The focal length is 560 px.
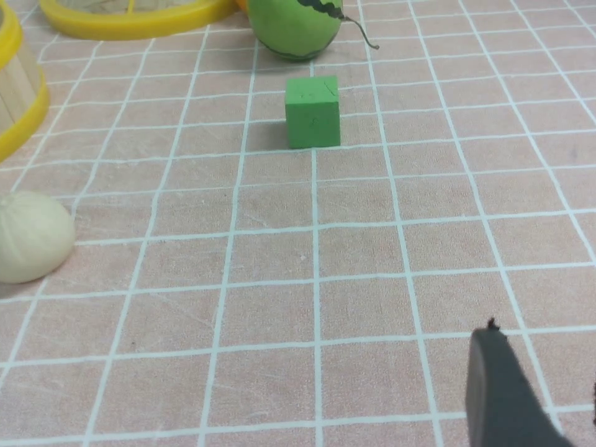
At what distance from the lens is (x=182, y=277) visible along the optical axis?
30.5 centimetres

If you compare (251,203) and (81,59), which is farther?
(81,59)

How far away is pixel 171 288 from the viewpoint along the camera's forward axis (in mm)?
300

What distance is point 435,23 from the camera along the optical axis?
501mm

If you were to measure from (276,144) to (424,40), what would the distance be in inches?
7.28

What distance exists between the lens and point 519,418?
0.266ft

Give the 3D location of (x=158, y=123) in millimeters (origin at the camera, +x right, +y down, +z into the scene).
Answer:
(-102, -73, 420)

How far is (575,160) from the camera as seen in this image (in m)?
0.346

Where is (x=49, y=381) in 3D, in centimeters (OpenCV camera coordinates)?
(-11.4, 7.3, 26.6)

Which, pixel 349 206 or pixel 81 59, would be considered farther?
pixel 81 59

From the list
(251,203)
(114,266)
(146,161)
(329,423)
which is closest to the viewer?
(329,423)

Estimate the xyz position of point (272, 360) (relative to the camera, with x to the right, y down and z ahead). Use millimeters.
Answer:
(-12, 64, 262)

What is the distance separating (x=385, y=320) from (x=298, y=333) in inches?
1.68

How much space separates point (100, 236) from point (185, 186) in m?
0.060

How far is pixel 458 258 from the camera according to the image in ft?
0.969

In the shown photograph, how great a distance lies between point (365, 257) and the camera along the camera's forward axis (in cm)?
30.3

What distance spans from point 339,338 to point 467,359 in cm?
6.0

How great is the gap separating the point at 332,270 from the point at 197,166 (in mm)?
132

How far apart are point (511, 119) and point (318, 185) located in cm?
14.6

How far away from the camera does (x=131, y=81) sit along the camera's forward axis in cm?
47.1

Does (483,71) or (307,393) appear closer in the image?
(307,393)

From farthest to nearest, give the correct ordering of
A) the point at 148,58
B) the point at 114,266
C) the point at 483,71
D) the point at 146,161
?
1. the point at 148,58
2. the point at 483,71
3. the point at 146,161
4. the point at 114,266

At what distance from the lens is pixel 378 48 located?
1.560ft
